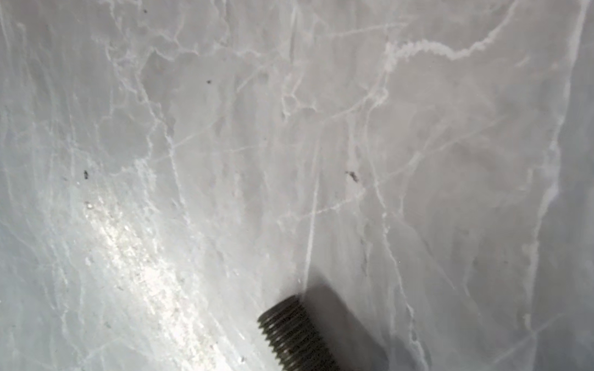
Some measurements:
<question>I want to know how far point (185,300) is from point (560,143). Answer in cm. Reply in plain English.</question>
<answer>As the crow flies, point (185,300) to point (560,143) is 13.0cm.</answer>
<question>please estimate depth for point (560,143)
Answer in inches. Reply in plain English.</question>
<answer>Looking through the camera, point (560,143) is about 3.9in away.</answer>
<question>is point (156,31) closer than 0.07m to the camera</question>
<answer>No.</answer>
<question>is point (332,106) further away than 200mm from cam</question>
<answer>No.</answer>
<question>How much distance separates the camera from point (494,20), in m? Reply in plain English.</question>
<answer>Point (494,20) appears at a camera distance of 0.106m.</answer>
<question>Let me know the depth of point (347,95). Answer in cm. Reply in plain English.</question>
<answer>Measured from the camera, point (347,95) is 11.8cm away.</answer>
